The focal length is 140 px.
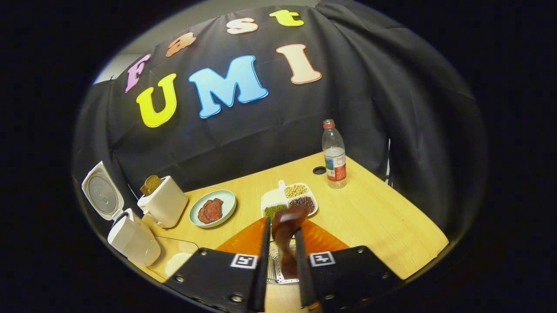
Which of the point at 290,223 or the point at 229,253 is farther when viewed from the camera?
the point at 290,223

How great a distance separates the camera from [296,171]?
0.56m

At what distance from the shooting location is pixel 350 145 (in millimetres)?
703

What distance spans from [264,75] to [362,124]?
22.23 inches

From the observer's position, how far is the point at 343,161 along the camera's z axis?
1.170 ft

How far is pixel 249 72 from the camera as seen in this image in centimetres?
53.9

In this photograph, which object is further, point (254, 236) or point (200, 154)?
point (200, 154)

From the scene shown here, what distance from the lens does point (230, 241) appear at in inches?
3.49

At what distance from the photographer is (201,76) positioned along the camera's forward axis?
49.9 cm

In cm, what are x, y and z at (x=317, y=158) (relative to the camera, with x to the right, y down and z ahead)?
(16.6, 0.1, 60.4)

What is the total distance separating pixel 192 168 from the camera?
664 millimetres

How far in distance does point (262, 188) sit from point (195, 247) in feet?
1.14

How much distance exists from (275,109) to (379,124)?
1.735 ft

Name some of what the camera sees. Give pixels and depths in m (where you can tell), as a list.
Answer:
- divided dish [289, 200]: 0.392 m
- water bottle [333, 154]
- wooden table [383, 217]: 0.234 m
- white toaster-like holder [163, 202]
- wooden spoon [287, 237]: 0.111 m
- rice cooker [130, 237]

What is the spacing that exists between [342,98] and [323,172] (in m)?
0.47

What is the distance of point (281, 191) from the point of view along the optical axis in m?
0.44

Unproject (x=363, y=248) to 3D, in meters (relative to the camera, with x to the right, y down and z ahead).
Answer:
(0.056, 0.069, 0.062)

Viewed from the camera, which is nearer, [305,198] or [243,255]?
[243,255]
